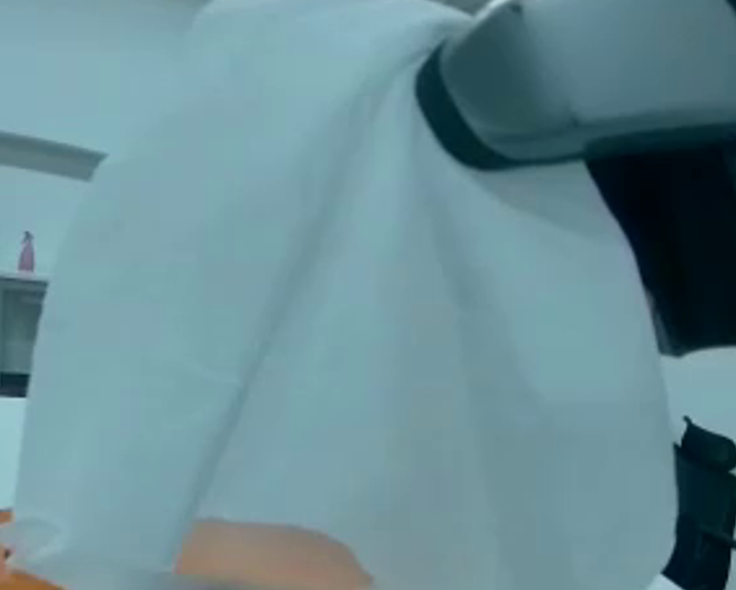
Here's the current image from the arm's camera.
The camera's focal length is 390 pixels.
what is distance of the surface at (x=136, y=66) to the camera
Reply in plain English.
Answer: 178 cm, roughly.
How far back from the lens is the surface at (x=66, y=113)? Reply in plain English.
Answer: About 157 cm.
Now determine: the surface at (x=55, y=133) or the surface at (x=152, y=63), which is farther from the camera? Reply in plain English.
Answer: The farther one is the surface at (x=152, y=63).
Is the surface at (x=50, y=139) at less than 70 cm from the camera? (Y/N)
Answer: N
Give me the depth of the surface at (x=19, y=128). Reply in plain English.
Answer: Somewhere near 141 cm.
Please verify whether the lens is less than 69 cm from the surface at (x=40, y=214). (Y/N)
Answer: N
